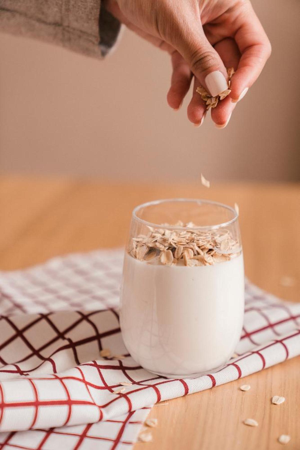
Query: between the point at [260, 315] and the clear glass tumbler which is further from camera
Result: point at [260, 315]
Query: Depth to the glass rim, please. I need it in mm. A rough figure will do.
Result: 487
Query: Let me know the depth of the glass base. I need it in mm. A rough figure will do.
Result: 495
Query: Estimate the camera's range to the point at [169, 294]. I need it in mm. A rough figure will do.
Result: 476
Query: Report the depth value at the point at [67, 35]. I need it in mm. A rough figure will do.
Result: 630
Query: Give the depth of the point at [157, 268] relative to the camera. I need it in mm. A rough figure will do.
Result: 475
